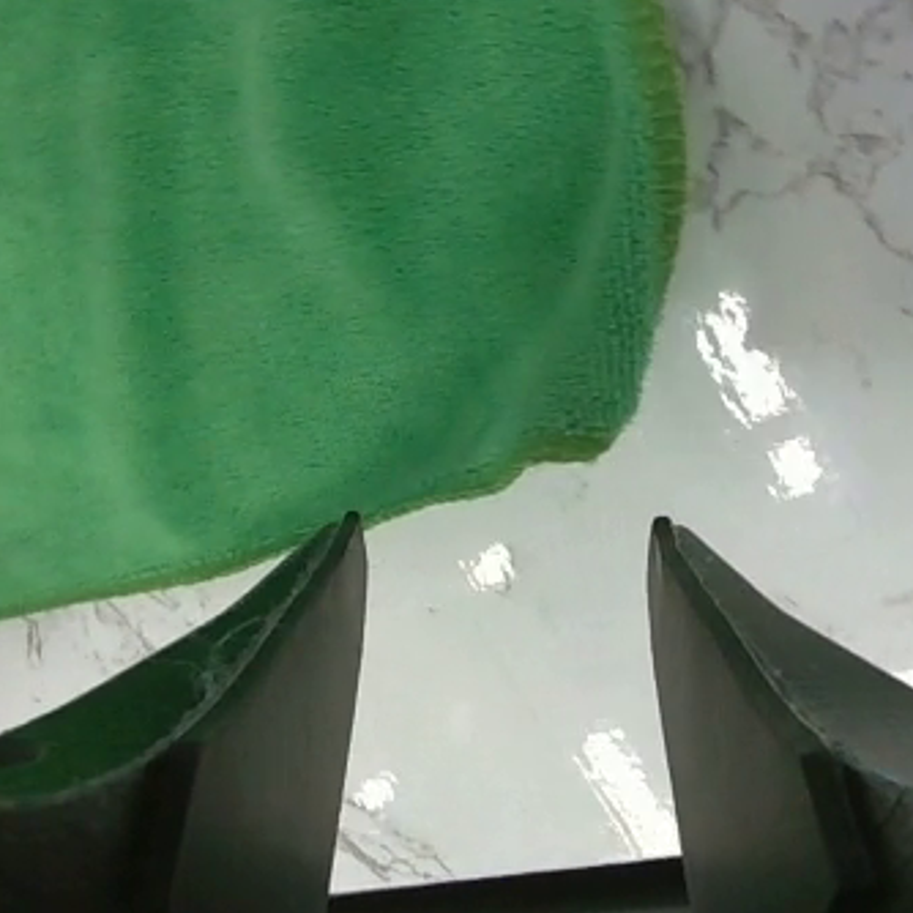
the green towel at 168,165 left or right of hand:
Left.
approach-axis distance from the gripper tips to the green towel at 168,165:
81mm.
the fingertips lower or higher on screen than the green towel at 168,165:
Lower.
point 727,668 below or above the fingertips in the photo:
Below.
